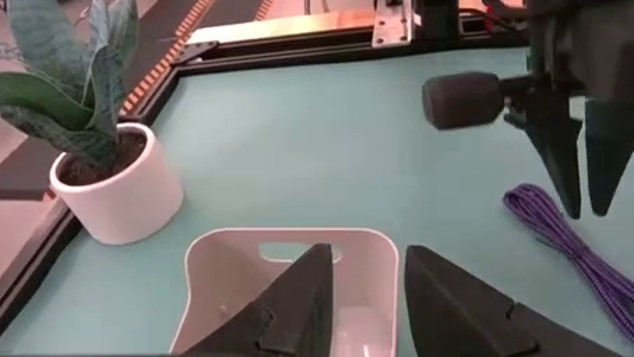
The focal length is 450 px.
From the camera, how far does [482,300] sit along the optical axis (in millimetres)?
75

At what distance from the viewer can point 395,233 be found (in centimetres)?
40.4

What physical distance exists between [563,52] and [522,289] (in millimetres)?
182

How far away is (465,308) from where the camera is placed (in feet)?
0.23

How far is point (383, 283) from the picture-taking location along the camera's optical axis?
0.32 m

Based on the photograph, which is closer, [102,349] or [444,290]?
[444,290]

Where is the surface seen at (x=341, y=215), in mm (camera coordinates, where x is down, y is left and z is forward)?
(36, -24, 436)

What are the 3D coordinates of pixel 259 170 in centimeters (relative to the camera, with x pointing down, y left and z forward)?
(-0.9, 6.6, 52.3)

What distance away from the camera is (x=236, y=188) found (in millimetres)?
505

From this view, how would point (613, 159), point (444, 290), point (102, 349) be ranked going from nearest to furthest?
point (444, 290) → point (613, 159) → point (102, 349)

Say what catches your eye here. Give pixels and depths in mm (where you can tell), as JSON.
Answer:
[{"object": "white tray", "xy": [214, 264], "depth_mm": 337}, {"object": "potted plant", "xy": [108, 180]}]

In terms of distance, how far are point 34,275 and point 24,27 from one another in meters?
0.23

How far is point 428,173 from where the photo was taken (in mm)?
461

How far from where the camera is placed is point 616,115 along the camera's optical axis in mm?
250

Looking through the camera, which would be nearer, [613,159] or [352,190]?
[613,159]

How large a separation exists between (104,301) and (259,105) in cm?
33.1

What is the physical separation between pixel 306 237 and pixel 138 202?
0.20 metres

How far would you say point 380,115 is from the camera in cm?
55.9
